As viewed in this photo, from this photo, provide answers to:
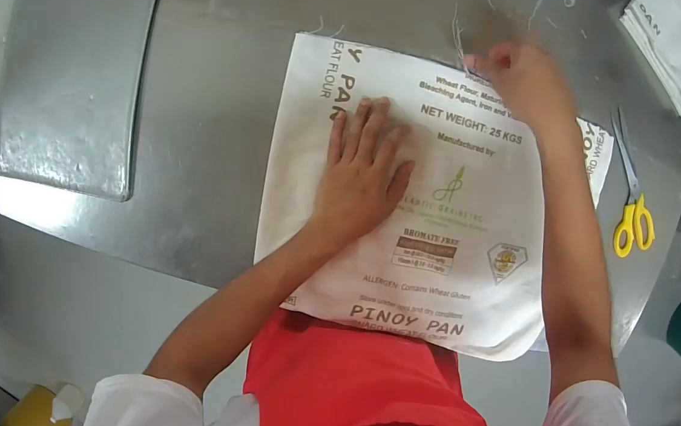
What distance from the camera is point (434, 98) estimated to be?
422 millimetres

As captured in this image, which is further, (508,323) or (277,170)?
(508,323)

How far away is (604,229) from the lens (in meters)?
0.46

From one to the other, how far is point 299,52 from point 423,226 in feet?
0.86

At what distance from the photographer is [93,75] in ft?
1.36

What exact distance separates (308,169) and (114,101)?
29.2 centimetres

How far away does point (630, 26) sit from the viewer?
1.236 feet

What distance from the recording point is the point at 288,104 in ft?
1.39

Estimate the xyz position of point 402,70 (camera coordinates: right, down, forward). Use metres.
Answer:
(0.072, -0.169, 0.416)

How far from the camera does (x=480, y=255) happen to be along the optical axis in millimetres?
475

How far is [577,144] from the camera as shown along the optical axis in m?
0.29

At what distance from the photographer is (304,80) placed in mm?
416

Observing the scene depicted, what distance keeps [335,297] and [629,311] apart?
548mm

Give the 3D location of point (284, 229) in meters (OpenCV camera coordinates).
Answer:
(-0.071, 0.020, 0.463)

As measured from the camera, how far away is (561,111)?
0.28m

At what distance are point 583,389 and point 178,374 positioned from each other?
0.38 metres

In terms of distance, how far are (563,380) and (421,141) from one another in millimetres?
317

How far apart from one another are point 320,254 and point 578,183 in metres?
0.28

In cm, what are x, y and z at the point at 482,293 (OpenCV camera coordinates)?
(20.0, 11.2, 48.9)
